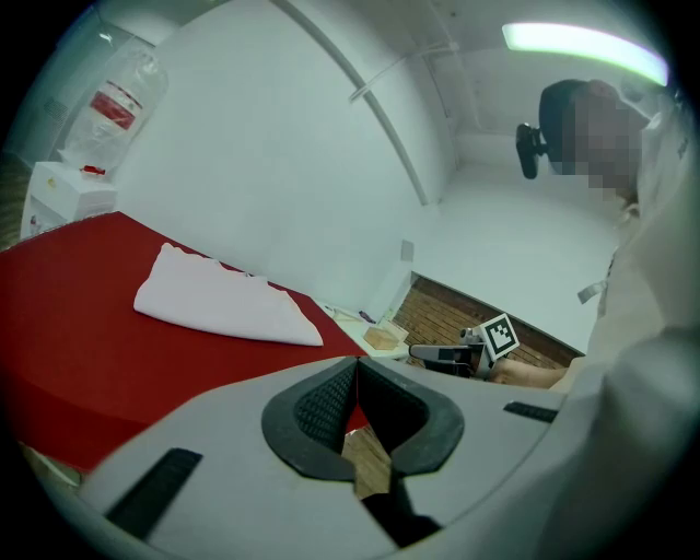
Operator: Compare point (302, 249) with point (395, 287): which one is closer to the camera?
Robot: Point (302, 249).
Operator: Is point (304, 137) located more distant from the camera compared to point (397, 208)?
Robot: Nope.
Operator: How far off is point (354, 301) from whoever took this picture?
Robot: 149.0 cm.
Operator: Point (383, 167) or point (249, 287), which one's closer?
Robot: Point (249, 287).
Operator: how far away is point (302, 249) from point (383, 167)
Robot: 87.6 cm.
